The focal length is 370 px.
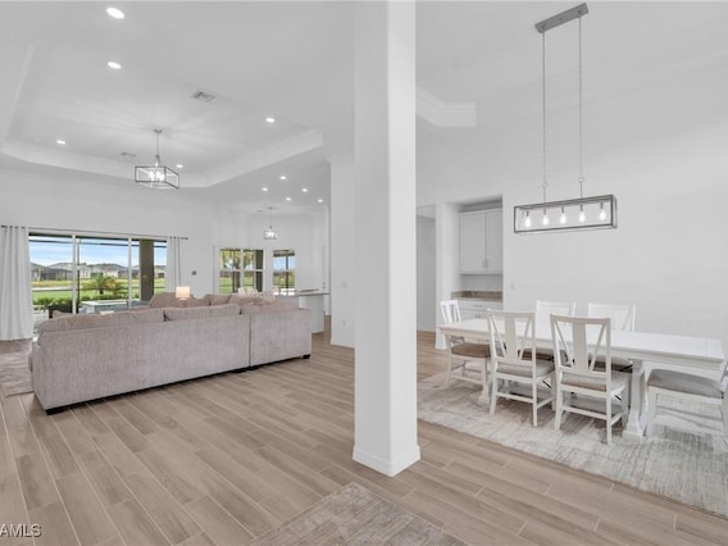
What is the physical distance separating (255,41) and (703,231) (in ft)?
16.2

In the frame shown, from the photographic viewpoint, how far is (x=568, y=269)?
487 cm

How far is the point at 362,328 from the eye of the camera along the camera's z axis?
248 centimetres

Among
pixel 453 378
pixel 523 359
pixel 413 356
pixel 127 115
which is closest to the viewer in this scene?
pixel 413 356

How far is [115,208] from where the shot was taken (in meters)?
8.20

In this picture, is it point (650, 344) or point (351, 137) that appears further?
point (351, 137)

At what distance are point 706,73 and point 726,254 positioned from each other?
1934 mm

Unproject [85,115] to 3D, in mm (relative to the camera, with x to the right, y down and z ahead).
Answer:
(-3933, -2214, 5161)

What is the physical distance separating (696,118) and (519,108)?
1.88 m

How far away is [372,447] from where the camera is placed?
238 centimetres

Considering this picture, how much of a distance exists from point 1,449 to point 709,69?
284 inches

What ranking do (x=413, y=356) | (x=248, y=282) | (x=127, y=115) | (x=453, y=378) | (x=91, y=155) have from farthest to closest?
1. (x=248, y=282)
2. (x=91, y=155)
3. (x=127, y=115)
4. (x=453, y=378)
5. (x=413, y=356)

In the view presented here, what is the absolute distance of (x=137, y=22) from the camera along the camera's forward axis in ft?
9.88

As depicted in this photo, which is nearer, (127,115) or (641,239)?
(641,239)

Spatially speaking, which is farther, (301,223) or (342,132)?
(301,223)

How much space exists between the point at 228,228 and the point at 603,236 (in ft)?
31.0

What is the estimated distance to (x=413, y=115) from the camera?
97.6 inches

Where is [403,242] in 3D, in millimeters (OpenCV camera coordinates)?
(256, -198, 2409)

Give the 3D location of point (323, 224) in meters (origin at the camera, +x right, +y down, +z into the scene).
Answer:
(-1.30, -1.54, 11.74)

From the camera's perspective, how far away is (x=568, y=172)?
4866 mm

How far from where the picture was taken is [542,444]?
271 centimetres

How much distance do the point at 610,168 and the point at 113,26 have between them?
5389 millimetres

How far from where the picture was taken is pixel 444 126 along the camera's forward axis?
5.24m
